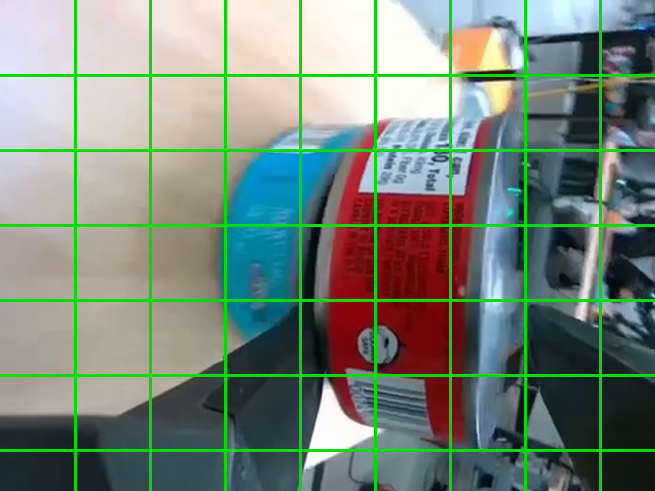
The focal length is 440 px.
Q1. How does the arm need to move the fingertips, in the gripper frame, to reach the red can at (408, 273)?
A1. left by 0.007 metres; up by 0.016 metres; back by 0.006 metres

